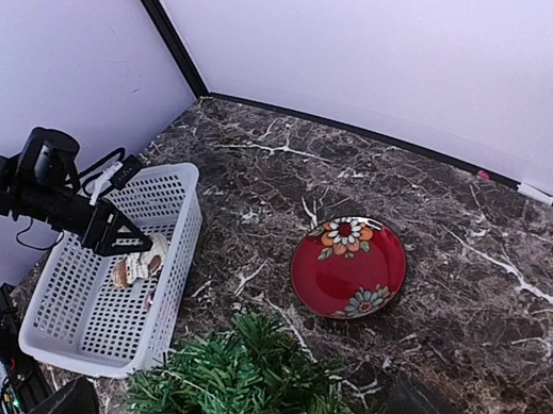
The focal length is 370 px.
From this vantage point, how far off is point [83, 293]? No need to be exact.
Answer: 22 inches.
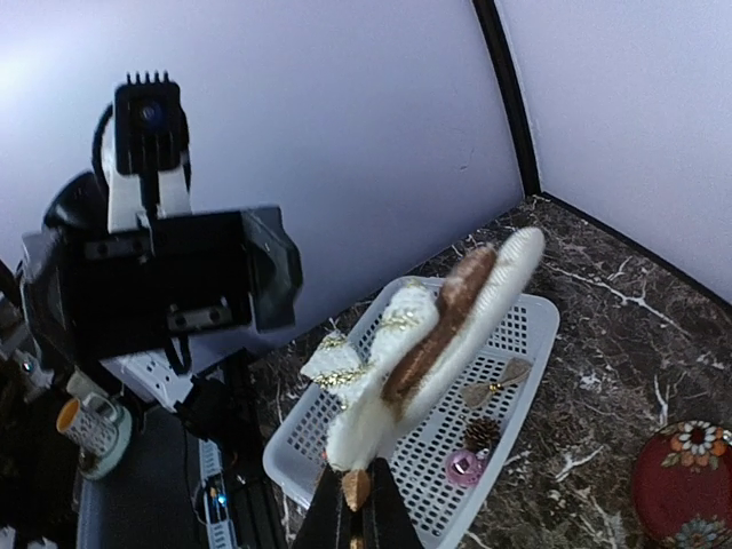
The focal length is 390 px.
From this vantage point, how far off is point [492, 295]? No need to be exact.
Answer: 4 inches.
